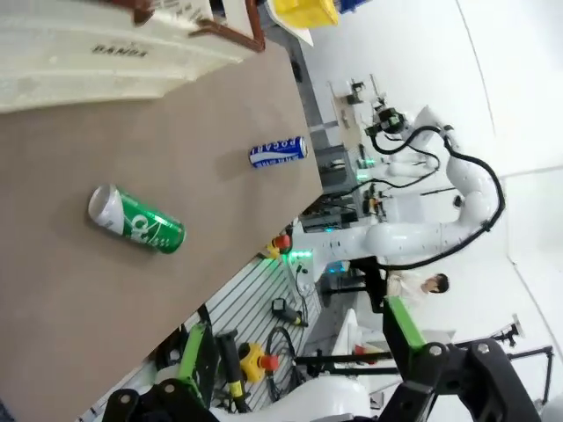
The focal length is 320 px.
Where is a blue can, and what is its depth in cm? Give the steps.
Location: (278, 152)
Opposite edges: (249, 159), (306, 146)
Size in pixels = sqrt((306 - 249)**2 + (159 - 146)**2) = 58 px
True size ~ 14.1 cm
Depth = focal length * true size / size in pixels = 320 * 14.1 / 58 = 77.8 cm
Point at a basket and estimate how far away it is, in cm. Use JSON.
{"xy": [106, 49], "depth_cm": 23.7}
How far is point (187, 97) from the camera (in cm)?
55.9
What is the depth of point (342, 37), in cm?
396.9
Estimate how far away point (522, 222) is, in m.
3.584
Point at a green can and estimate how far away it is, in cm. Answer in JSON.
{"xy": [135, 221], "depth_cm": 36.0}
